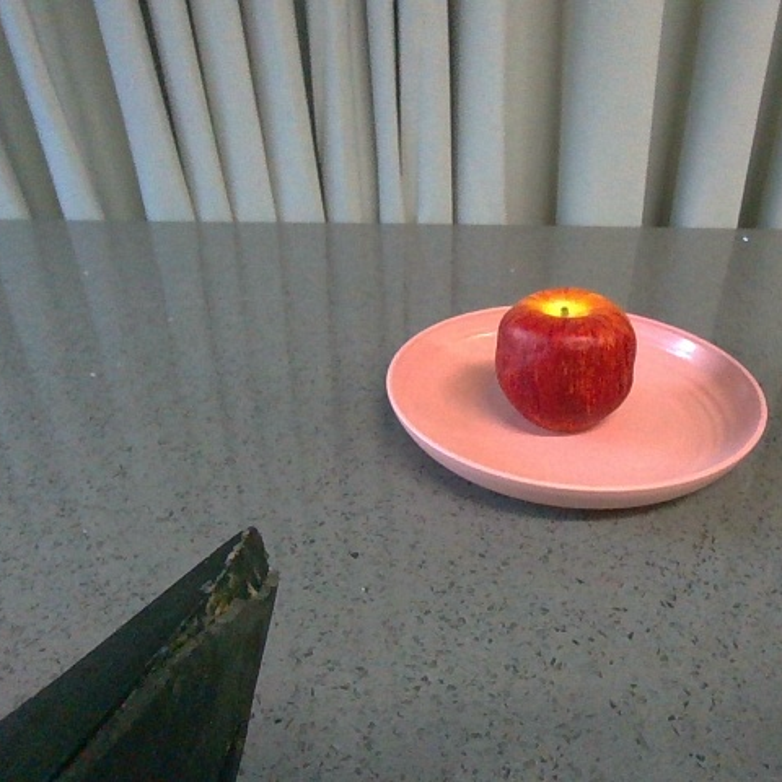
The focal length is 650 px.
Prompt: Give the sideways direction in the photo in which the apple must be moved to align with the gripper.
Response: left

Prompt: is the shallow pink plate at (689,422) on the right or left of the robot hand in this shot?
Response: right

